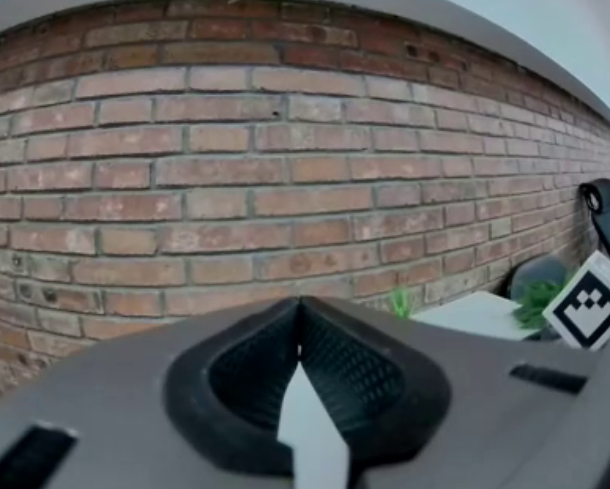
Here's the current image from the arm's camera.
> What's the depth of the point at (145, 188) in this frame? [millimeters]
The depth is 354 millimeters.
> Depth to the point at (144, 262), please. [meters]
0.378 meters or so.
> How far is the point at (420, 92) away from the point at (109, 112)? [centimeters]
About 65.7 centimeters.
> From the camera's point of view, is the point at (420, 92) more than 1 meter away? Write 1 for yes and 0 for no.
0
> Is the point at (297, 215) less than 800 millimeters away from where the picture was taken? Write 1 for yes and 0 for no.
1
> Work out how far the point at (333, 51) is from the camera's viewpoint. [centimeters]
I'd say 37.8 centimeters.
